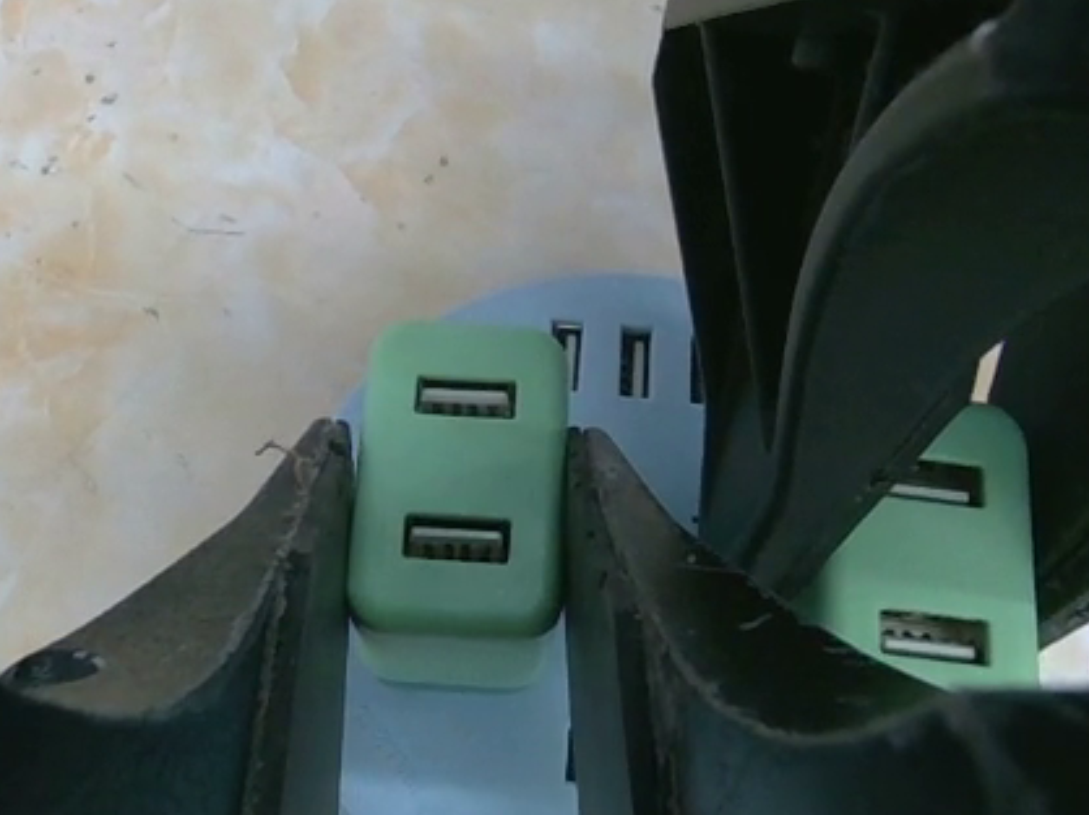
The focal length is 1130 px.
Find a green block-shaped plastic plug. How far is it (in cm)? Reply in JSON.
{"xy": [457, 522], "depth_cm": 13.2}
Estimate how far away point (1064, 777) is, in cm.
3.2
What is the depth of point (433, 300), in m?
0.228
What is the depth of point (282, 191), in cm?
23.9
